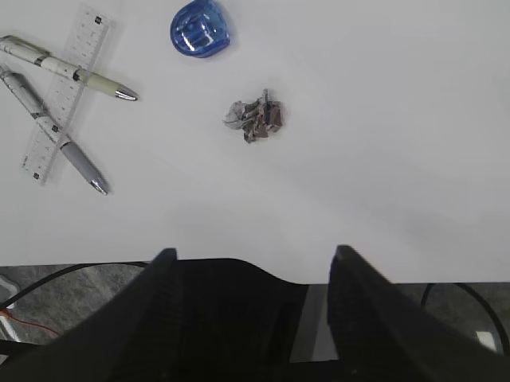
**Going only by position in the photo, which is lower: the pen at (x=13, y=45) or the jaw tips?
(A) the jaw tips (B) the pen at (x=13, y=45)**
(A) the jaw tips

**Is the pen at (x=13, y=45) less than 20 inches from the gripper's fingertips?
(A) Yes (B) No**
(A) Yes

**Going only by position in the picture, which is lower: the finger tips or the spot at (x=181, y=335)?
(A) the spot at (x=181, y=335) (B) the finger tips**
(A) the spot at (x=181, y=335)

